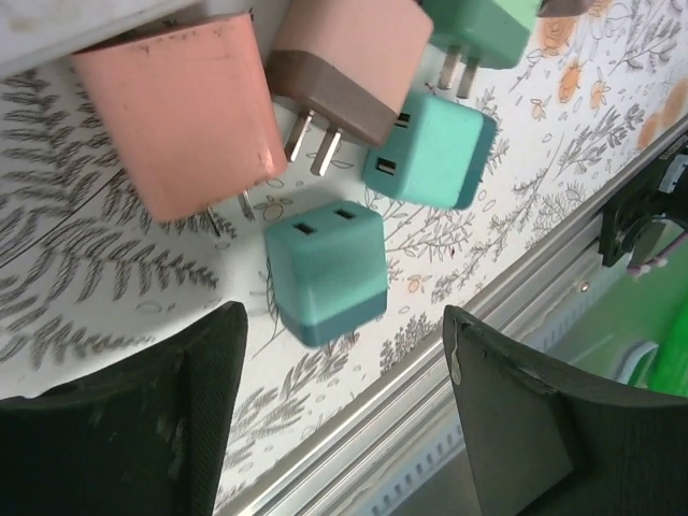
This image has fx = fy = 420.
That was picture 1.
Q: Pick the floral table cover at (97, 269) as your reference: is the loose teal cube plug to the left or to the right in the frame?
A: right
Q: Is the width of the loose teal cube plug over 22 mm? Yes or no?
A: yes
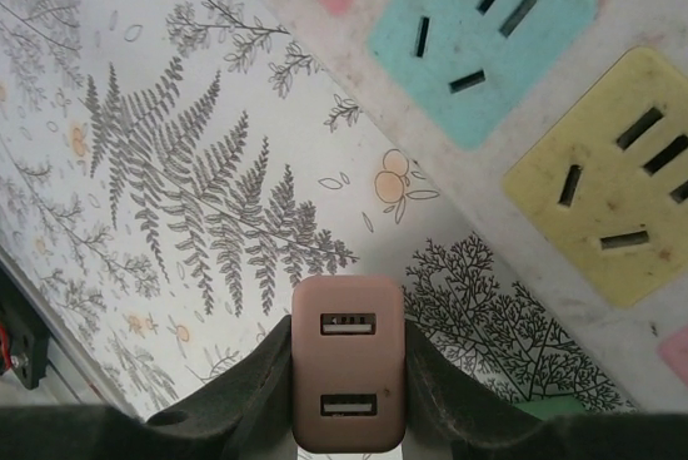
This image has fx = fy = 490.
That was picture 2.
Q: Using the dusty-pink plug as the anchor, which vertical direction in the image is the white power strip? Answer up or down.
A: up
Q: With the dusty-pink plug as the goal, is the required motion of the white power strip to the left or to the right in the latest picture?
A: left
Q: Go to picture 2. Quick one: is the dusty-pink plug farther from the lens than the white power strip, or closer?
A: farther
